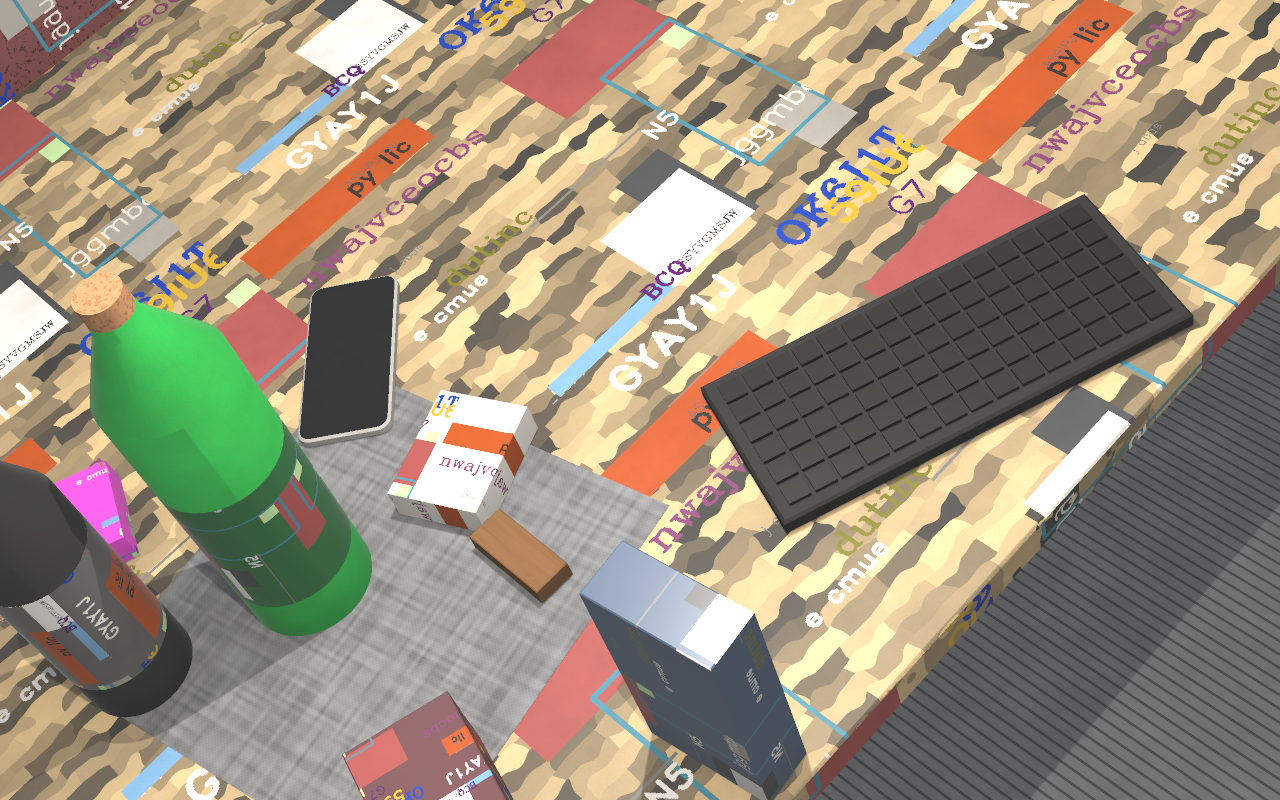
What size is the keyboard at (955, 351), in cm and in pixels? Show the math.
Actual size: about 30.1 cm
Opposite edges: (743, 460), (1140, 256)
Size in pixels = sqrt((1140 - 743)^2 + (460 - 256)^2) = 446 px
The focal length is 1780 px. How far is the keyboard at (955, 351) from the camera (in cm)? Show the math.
Depth = focal length * actual size / size in pixels = 1780 * 30.1 / 446 = 120.1 cm
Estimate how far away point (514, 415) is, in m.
1.219
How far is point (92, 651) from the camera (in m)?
1.114
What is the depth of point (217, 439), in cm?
102.5
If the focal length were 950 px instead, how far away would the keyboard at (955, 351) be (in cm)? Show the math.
Depth = focal length * actual size / size in pixels = 950 * 30.1 / 446 = 64.1 cm
